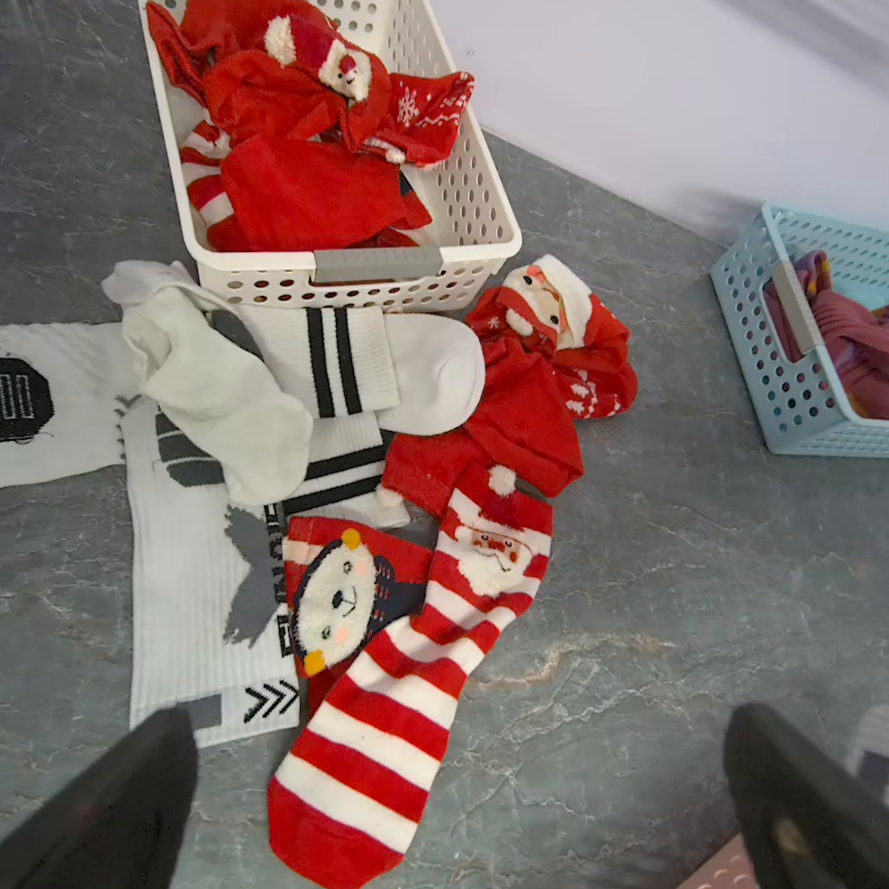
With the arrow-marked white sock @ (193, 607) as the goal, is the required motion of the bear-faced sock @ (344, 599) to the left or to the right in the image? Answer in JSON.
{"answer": "left"}
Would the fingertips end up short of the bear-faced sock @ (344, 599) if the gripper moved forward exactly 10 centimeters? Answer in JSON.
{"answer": true}
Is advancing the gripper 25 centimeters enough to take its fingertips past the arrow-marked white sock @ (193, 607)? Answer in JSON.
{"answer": true}
